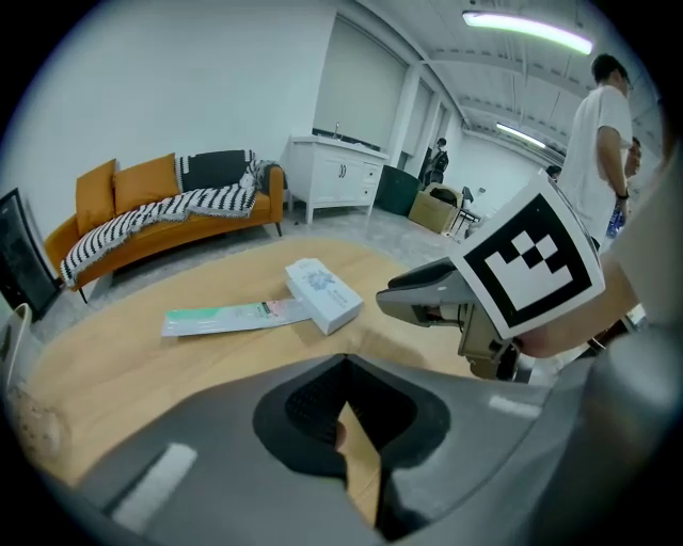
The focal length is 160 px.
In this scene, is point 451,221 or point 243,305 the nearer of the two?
point 243,305

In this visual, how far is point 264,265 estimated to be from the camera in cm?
30.2

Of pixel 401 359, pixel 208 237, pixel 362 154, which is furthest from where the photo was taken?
pixel 362 154

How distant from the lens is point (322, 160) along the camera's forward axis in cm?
123.7

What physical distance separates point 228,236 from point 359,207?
182.8cm

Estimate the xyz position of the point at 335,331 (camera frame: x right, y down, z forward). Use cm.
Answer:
(-1.4, 7.7, 22.3)

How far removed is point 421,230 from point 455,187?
11.100ft

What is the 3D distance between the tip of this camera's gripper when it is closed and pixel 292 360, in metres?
0.110

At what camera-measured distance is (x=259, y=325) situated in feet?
0.658

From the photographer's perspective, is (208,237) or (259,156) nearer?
(208,237)

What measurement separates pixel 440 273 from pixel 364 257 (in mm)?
228

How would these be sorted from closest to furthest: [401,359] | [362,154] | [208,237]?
[401,359] → [208,237] → [362,154]

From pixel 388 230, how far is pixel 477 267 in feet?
6.171

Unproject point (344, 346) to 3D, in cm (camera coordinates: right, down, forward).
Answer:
(-0.1, 9.3, 20.8)

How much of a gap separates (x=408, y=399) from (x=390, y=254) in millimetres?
1400

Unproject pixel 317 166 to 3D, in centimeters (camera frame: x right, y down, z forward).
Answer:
(-24.4, -97.0, 125.0)

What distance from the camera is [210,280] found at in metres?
0.240

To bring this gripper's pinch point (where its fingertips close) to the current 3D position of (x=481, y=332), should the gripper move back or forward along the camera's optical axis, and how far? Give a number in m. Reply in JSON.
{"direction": "back", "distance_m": 0.023}

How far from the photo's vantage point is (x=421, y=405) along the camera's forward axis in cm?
5.3

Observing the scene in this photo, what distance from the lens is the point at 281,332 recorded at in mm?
204

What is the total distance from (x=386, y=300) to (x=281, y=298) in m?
0.167

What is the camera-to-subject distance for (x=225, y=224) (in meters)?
0.879

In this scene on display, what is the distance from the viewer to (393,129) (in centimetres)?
209.5

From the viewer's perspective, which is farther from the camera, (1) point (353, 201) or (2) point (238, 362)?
(1) point (353, 201)

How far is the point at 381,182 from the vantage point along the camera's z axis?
7.551ft

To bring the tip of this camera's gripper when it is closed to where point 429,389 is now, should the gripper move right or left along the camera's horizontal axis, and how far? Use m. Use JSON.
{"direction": "right", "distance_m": 0.029}

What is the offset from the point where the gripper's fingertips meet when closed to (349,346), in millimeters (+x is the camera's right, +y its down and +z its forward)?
(-2, 40, 99)
